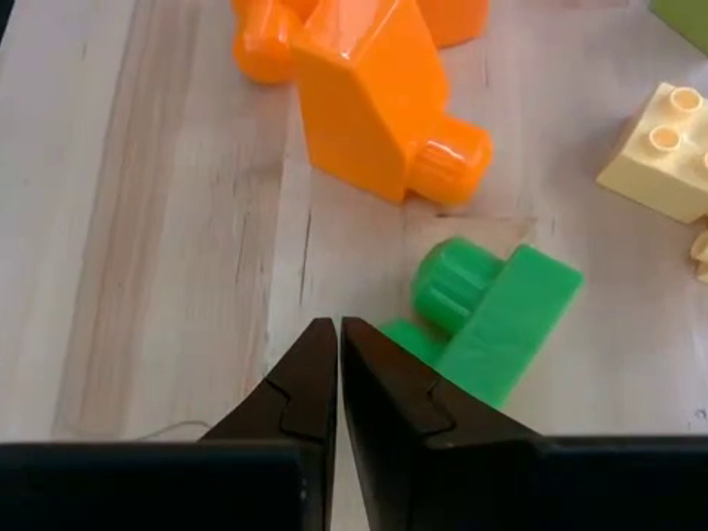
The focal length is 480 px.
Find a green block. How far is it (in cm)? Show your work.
Location: (497, 301)
Edges: (421, 266), (541, 344)
Apparent size = √((541 − 421)² + (344 − 266)²) = 143 px
Physical size ≈ 3.9 cm
Distance = focal length × physical size ÷ apparent size = 480 × 3.9 ÷ 143 = 13.1 cm
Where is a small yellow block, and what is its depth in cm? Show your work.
Location: (688, 145)
Edges: (653, 208), (706, 99)
Apparent size = √((706 − 653)² + (208 − 99)²) = 121 px
Physical size ≈ 3.6 cm
Distance = focal length × physical size ÷ apparent size = 480 × 3.6 ÷ 121 = 14.3 cm
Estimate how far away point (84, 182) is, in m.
0.192
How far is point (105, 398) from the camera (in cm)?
16.3
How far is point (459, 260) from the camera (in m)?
0.139
